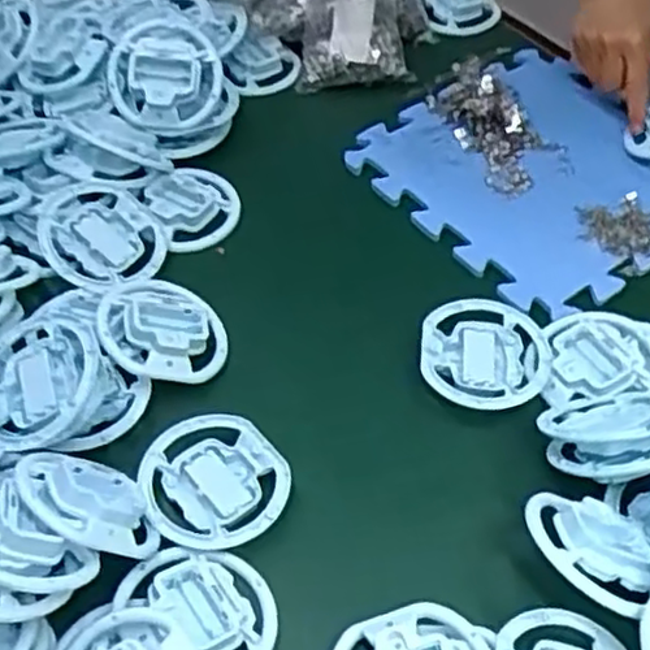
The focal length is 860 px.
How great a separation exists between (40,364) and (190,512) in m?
0.161

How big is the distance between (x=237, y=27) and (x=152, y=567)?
0.612 metres

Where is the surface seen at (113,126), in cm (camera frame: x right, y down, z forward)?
(-20.9, -19.5, 85.9)

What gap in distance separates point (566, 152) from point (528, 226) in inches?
5.14

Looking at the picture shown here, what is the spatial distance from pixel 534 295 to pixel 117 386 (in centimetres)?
36.6

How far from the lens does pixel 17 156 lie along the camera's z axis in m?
0.813

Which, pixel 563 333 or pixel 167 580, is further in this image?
pixel 563 333

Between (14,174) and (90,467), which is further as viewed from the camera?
(14,174)

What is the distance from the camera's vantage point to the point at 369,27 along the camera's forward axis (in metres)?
0.986

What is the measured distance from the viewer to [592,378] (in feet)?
2.198

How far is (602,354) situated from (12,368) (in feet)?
1.507

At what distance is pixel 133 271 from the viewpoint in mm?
767

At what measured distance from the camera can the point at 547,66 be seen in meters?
1.011

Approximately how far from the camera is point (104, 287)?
0.739 metres

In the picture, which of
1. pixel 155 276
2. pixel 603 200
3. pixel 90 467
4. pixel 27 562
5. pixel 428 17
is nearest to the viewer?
pixel 27 562

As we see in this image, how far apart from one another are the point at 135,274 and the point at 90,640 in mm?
333

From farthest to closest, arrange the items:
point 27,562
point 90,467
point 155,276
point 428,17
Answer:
point 428,17, point 155,276, point 90,467, point 27,562

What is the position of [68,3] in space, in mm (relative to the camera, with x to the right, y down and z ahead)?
(-319, -398, 1087)

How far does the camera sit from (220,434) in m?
0.642

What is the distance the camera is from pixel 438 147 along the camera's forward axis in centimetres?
89.1

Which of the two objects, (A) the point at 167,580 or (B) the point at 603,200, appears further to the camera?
(B) the point at 603,200

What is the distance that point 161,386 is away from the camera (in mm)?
672

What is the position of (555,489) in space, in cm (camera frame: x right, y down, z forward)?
(16.4, 11.7, 60.7)
